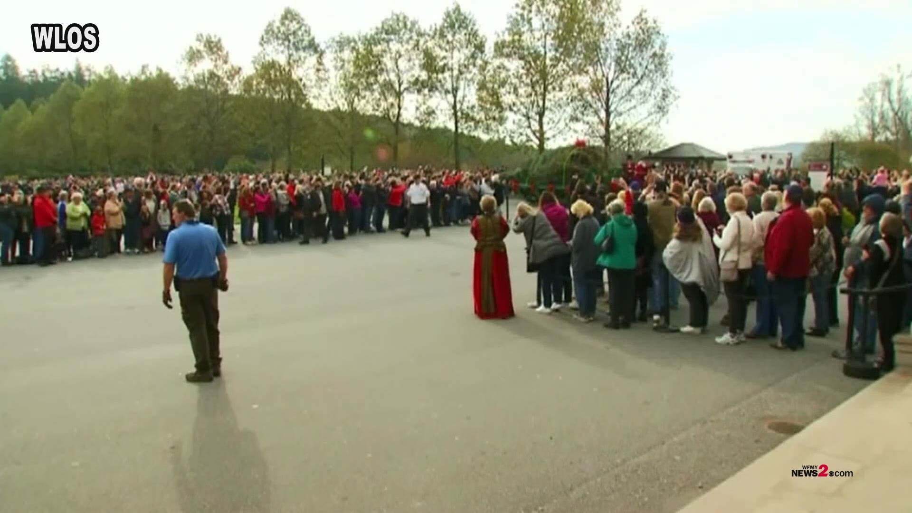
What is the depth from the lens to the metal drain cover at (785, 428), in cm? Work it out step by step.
Edges: (767, 422), (802, 429)
Real size across the view ≈ 29.3 cm
Size in pixels = √((802 − 767)² + (429 − 422)²) = 36 px
Focal length ≈ 760 px
Depth = focal length × real size ÷ size in pixels = 760 × 29.3 ÷ 36 = 618.6 cm
